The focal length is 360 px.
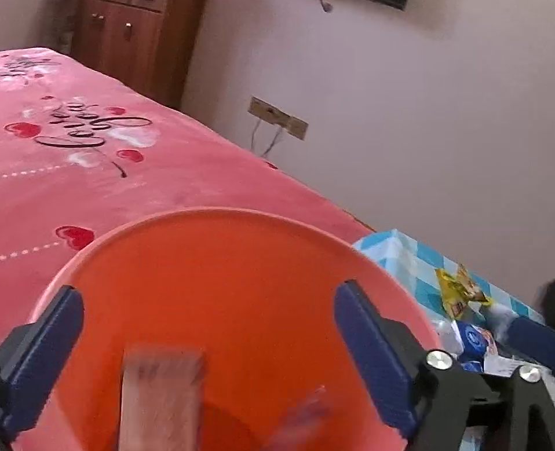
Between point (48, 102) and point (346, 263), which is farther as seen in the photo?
point (48, 102)

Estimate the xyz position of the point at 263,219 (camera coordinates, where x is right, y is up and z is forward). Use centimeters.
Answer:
(-0.9, 0.4, 24.9)

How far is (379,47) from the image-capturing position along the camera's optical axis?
139.6 cm

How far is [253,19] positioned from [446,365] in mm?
1904

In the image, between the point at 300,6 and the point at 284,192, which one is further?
the point at 300,6

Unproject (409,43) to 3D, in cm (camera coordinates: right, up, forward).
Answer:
(60.8, 75.3, 132.2)

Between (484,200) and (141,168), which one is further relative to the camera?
(484,200)

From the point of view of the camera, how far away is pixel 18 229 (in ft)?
1.402

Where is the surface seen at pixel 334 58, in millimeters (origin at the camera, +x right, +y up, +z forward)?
(292, 761, 1520)

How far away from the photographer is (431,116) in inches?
55.28

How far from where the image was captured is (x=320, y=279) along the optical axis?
0.249m

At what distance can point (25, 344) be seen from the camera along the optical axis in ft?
0.234

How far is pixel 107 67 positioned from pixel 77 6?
0.590 m

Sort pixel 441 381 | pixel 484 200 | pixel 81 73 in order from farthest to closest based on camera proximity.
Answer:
pixel 484 200 → pixel 81 73 → pixel 441 381

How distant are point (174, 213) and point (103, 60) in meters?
2.153

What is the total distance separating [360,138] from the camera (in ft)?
5.279

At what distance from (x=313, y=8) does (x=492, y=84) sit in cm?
89.4

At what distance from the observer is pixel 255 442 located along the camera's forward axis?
24.4 cm

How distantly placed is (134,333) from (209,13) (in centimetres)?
198.9

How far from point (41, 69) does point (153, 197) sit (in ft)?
2.762

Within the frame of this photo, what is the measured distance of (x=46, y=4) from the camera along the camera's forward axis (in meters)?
1.758

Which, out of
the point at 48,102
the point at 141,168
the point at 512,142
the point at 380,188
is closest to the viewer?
the point at 141,168

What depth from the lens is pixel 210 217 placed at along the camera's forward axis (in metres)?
0.235
